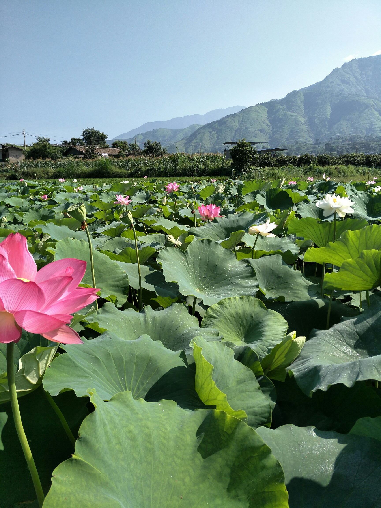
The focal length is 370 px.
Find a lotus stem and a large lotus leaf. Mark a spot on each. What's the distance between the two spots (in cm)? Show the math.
Lotus stem: pixel (91, 260), depth ≈ 144.5 cm
Large lotus leaf: pixel (111, 366), depth ≈ 134.6 cm
Gap in the image plane ≈ 39.7 cm
Depth gap = 144.5 - 134.6 = 9.9 cm
Straight-line distance = sqrt(gap in the image plane^2 + depth gap^2) = sqrt(39.7^2 + 9.9^2) = 40.9 cm
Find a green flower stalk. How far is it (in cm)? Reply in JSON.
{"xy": [81, 218], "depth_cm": 146.8}
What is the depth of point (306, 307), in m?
1.44
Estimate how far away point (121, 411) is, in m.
1.30
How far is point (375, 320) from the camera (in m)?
1.37
